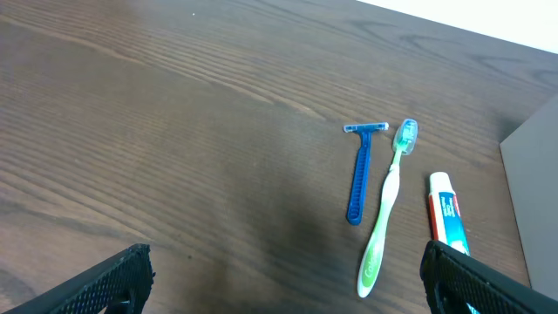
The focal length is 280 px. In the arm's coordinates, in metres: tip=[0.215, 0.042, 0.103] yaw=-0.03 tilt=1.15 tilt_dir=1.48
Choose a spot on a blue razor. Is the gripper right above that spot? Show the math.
Blue razor: at (363, 130)
Going straight down, the gripper lands: below the picture
Gap right in the picture ≈ 0.102 m
Gap up in the picture ≈ 0.177 m
Picture right, in the arm's axes = (cos(yaw), sin(yaw)) = (cos(-0.03), sin(-0.03)) = (1.000, -0.030)
Picture up, in the arm's axes = (-sin(yaw), cos(yaw)) = (0.030, 1.000)
Move = gap right × picture right + gap up × picture up = 0.102 × (1.000, -0.030) + 0.177 × (0.030, 1.000) = (0.107, 0.174) m
Target = tip + move = (0.215, 0.042) + (0.107, 0.174) = (0.322, 0.216) m
Length of the move = √(0.107² + 0.174²) = 0.204 m
Lined up (within 0.02 m)? 0.204 ≥ 0.02, so no
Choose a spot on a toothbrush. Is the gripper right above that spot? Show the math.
Toothbrush: at (405, 135)
Going straight down, the gripper lands: below the picture
Gap right in the picture ≈ 0.140 m
Gap up in the picture ≈ 0.164 m
Picture right, in the arm's axes = (cos(yaw), sin(yaw)) = (cos(-0.03), sin(-0.03)) = (1.000, -0.030)
Picture up, in the arm's axes = (-sin(yaw), cos(yaw)) = (0.030, 1.000)
Move = gap right × picture right + gap up × picture up = 0.140 × (1.000, -0.030) + 0.164 × (0.030, 1.000) = (0.145, 0.160) m
Target = tip + move = (0.215, 0.042) + (0.145, 0.160) = (0.360, 0.202) m
Length of the move = √(0.145² + 0.160²) = 0.216 m
Lined up (within 0.02 m)? 0.216 ≥ 0.02, so no
